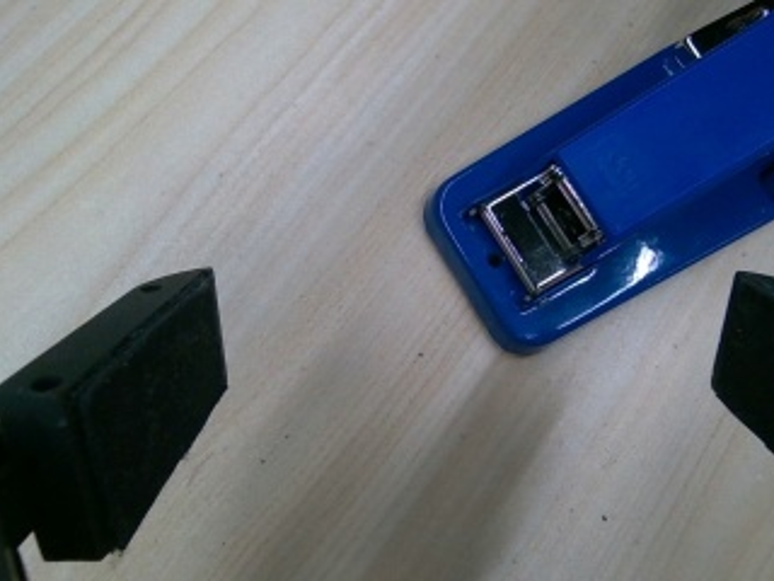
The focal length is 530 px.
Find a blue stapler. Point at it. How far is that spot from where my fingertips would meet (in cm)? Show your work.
Where the fingertips would meet: pixel (479, 300), depth ~ 11.2 cm
Blue stapler: pixel (709, 139), depth ~ 10.5 cm
Forward = object depth - fingertip depth = 10.5 - 11.2 = -0.7 cm
Right of the fingertips ~ 4.6 cm
Down from the fingertips ~ -3.2 cm
Distance = sqrt(forward**2 + right**2 + down**2) = sqrt((-0.7)**2 + 4.6**2 + (-3.2)**2) = 5.6 cm
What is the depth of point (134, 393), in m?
0.068
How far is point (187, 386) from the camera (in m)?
0.081
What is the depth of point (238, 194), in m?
0.135
